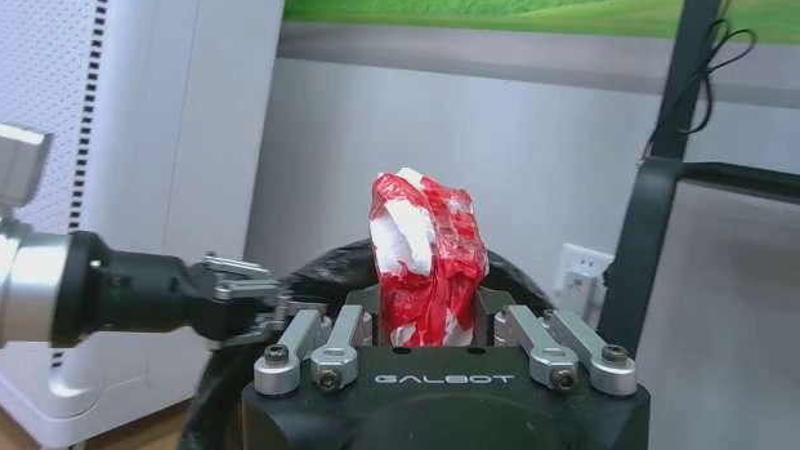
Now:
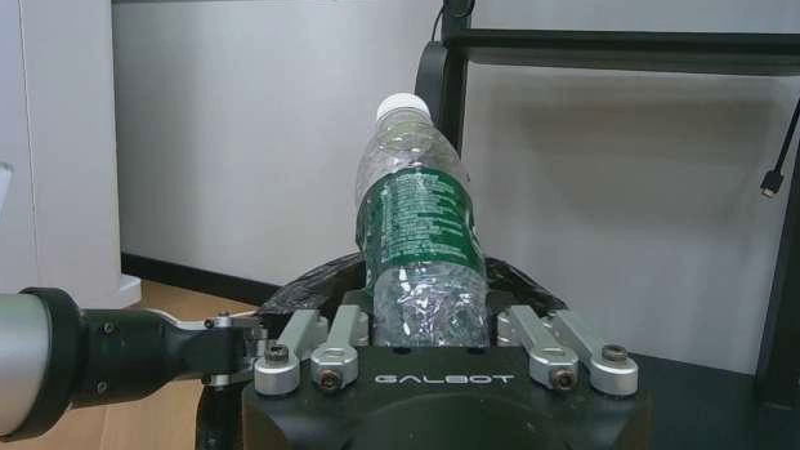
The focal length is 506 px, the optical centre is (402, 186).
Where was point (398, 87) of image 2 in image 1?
[569, 190]
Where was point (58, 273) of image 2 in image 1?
[167, 341]
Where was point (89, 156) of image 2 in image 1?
[222, 219]
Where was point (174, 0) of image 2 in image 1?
[331, 61]
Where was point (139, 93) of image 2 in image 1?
[279, 148]
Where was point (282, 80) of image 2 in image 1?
[431, 160]
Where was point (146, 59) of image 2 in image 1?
[291, 116]
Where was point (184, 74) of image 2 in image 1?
[327, 136]
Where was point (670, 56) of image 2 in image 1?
out of view
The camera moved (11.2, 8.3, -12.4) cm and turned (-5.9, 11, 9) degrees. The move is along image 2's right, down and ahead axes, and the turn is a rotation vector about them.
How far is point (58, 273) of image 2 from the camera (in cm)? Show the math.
Same point in image 1: (167, 341)
Lens distortion: small
With the camera's turn undone = (167, 341) rotated by (5.9, -11, -9) degrees = (73, 345)
Disparity in y = 345 - 273 = 72 px
Pixels from centre = 345 - 186 = 159 px
Depth = (focal length × move down - pixels from centre × move ahead) / disparity = (506 × 8.3 - 159 × (-12.4)) / 72 = (4199.8 - (-1971.6)) / 72 = 6171.4 / 72 = 85.7 cm
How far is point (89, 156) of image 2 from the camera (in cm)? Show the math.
Same point in image 1: (222, 219)
Lens distortion: small
With the camera's turn undone = (222, 219) rotated by (5.9, -11, -9) degrees = (109, 206)
Disparity in y = 206 - 156 = 50 px
Pixels from centre = 206 - 186 = 20 px
Depth = (focal length × move down - pixels from centre × move ahead) / disparity = (506 × 8.3 - 20 × (-12.4)) / 50 = (4199.8 - (-248)) / 50 = 4447.8 / 50 = 89.0 cm
